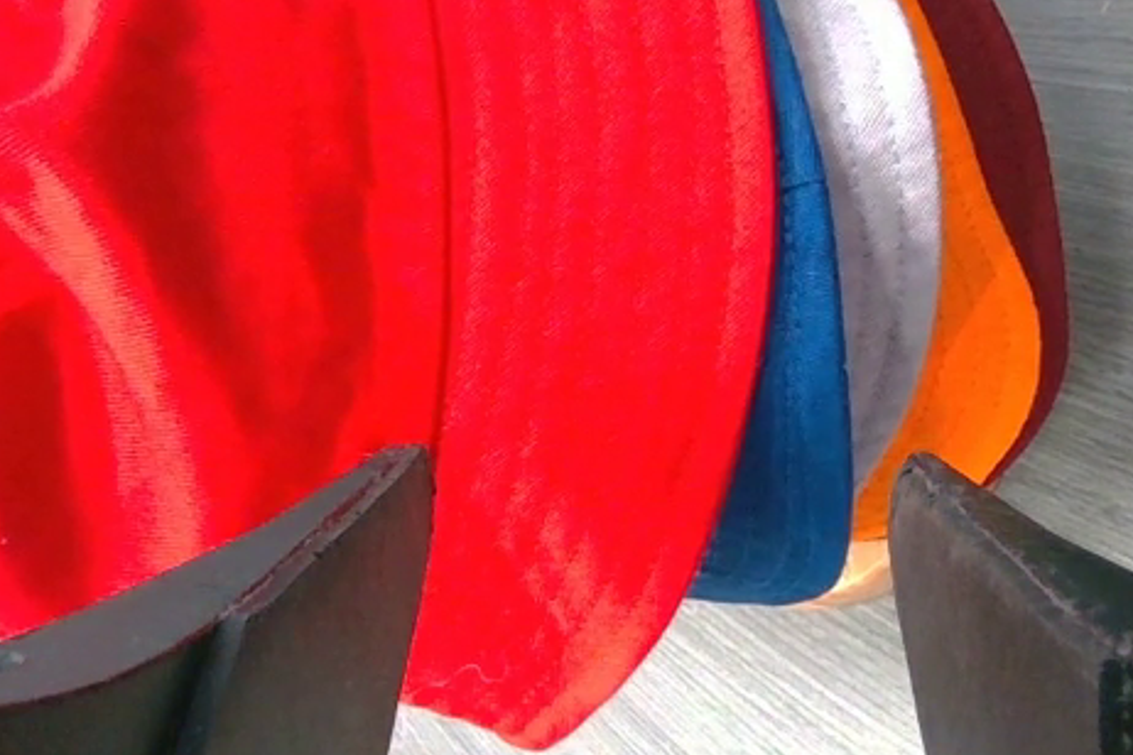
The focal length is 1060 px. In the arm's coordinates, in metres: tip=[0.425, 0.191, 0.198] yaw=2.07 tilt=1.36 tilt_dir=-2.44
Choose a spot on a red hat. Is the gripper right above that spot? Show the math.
Red hat: at (214, 148)
Going straight down, the gripper lands at: (841, 527)
Error right in the image ≈ -0.040 m
Error up in the image ≈ 0.047 m
Image right, in the arm's axes = (cos(yaw), sin(yaw)) = (cos(2.07), sin(2.07)) = (-0.479, 0.878)
Image up, in the arm's axes = (-sin(yaw), cos(yaw)) = (-0.878, -0.479)
Move = error right * image right + error up * image up = -0.040 * (-0.479, 0.878) + 0.047 * (-0.878, -0.479) = (-0.022, -0.058) m
New position = tip + move = (0.425, 0.191) + (-0.022, -0.058) = (0.403, 0.133) m
Distance to move = sqrt((-0.022)^2 + (-0.058)^2) = 0.062 m
Lined up (within 0.02 m)? 0.062 >= 0.02, so no
